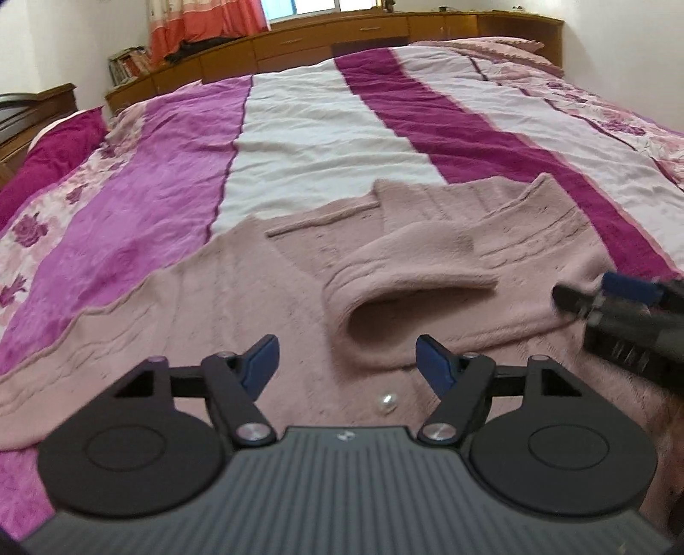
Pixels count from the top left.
[request] Give the depth of the point at x=173, y=333 relative to the camera.
A: 13.3 cm B: 24.0 cm
[reply] B
[request] From the camera, how far is the point at x=311, y=298?
A: 7.1 cm B: 10.8 cm C: 16.4 cm D: 24.9 cm
[reply] D
[request] does the camera sit more than 9 cm from the point at x=106, y=369
A: Yes B: No
[reply] A
[request] The point at x=452, y=276 to the point at x=219, y=384, how far?
A: 33.0 cm B: 16.4 cm
[reply] B
[request] how far is the point at x=106, y=369 from the point at x=195, y=144 in real life
A: 29.3 cm B: 57.9 cm
[reply] B
[request] dist the point at x=311, y=298 to the point at x=173, y=333?
A: 19.3 cm B: 12.6 cm C: 8.3 cm D: 5.4 cm
[reply] B
[request] Let me know whether the point at x=219, y=384 is farther from the camera than 10 cm.
A: No B: Yes
[reply] A
[request] The point at x=195, y=144 closer than the point at x=452, y=276?
A: Yes B: No
[reply] B
